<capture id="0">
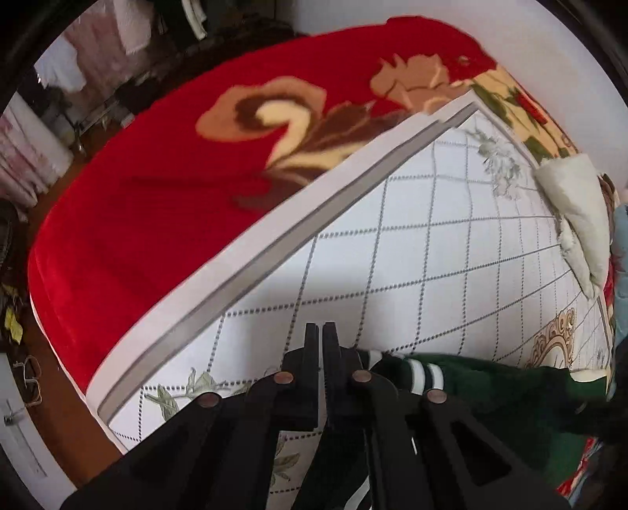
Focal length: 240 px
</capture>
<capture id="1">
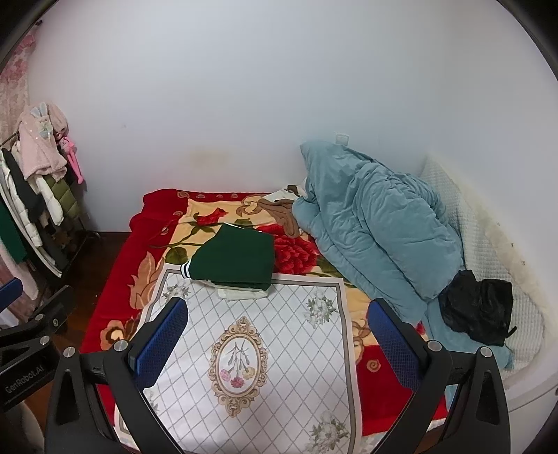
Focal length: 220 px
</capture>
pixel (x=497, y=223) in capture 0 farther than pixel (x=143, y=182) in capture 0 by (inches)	2.2
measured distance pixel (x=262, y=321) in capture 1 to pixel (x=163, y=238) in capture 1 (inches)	33.2
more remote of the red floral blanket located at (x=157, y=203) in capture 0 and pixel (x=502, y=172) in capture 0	pixel (x=502, y=172) in capture 0
